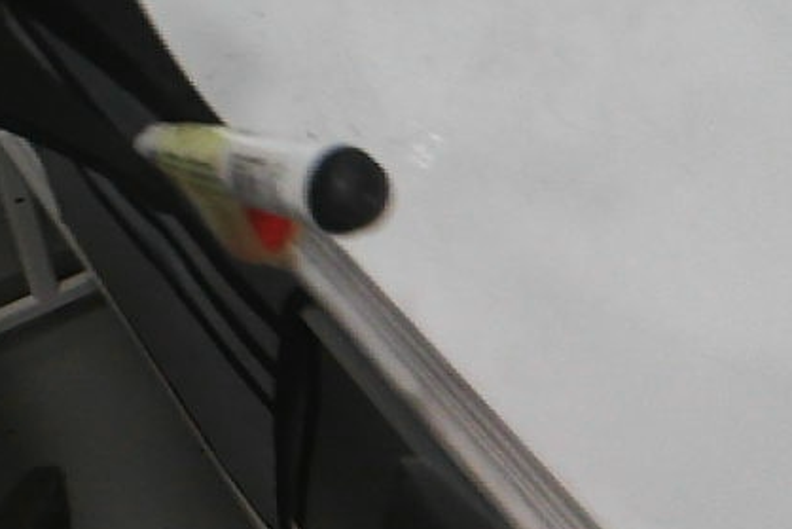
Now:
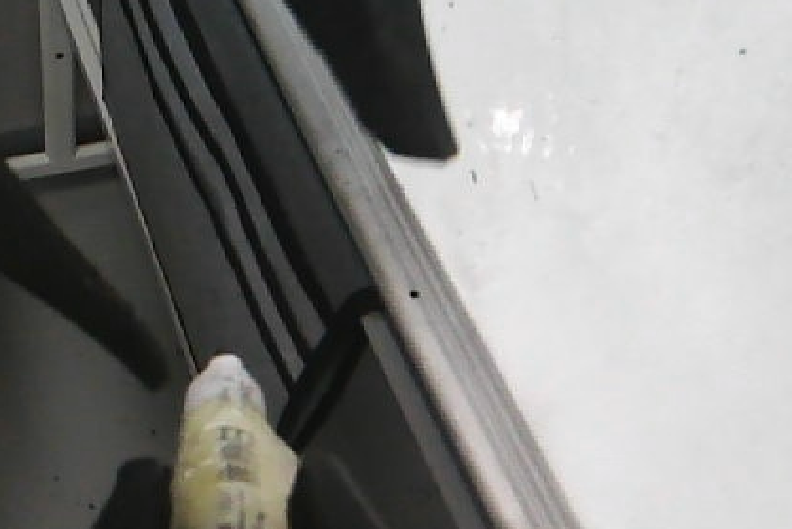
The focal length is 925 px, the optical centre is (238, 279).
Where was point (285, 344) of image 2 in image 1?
[254, 367]
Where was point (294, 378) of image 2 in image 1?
[271, 396]
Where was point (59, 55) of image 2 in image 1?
[19, 200]
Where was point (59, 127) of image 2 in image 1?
[37, 265]
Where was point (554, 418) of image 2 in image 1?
[434, 313]
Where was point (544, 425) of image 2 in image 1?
[428, 321]
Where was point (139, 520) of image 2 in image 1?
on the gripper
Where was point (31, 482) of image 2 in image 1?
out of view
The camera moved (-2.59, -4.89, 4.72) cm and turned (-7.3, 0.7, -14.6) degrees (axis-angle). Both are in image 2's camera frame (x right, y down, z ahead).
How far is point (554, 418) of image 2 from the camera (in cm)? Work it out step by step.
Match in image 1: (434, 313)
Lens distortion: small
Without the rotation = (434, 313) rotated by (7.3, -0.7, 14.6) degrees = (422, 243)
Disparity in y = 243 - 418 = -175 px
Pixels from centre = 243 - 279 = -36 px
Depth = (focal length * move down - pixels from centre * move ahead) / disparity = (925 * (-4.89) - (-36) * 4.72) / (-175) = (-4523.25 - (-169.92)) / (-175) = -4353.33 / (-175) = 24.9 cm
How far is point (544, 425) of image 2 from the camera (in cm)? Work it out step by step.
Match in image 1: (428, 321)
Lens distortion: small
Without the rotation = (428, 321) rotated by (7.3, -0.7, 14.6) degrees = (414, 249)
Disparity in y = 249 - 425 = -176 px
Pixels from centre = 249 - 279 = -30 px
Depth = (focal length * move down - pixels from centre * move ahead) / disparity = (925 * (-4.89) - (-30) * 4.72) / (-176) = (-4523.25 - (-141.6)) / (-176) = -4381.65 / (-176) = 24.9 cm
